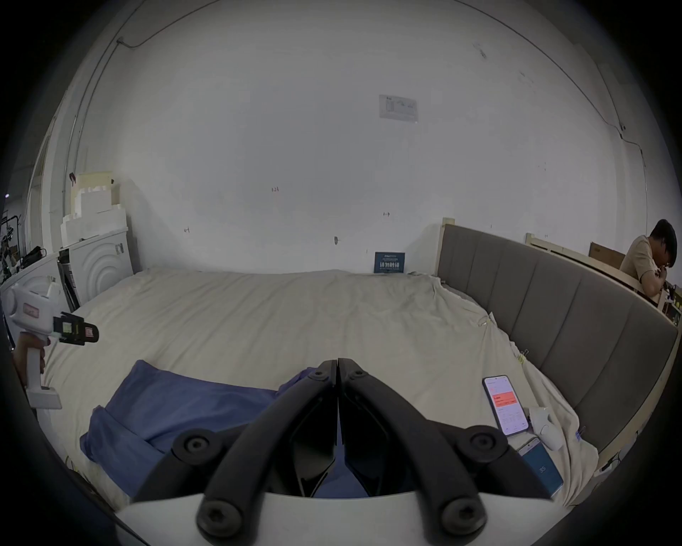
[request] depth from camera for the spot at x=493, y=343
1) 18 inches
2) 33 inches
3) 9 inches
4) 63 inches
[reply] 1) 18 inches
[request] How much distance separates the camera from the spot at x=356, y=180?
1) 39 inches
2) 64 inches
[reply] 1) 39 inches
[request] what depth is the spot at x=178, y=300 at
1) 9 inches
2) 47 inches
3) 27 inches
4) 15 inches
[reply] 3) 27 inches
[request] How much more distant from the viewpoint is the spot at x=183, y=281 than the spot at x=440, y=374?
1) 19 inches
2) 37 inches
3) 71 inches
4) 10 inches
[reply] 1) 19 inches
